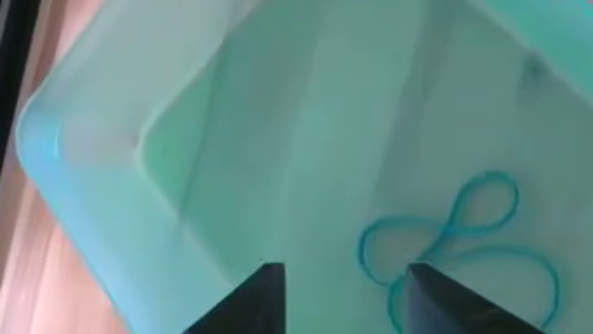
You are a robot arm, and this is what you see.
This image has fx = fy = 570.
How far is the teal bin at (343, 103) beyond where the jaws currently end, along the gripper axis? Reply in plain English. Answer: That'd be 15.0 centimeters.
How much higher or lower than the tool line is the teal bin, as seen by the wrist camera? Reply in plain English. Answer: Nudge it 0.6 centimeters up.
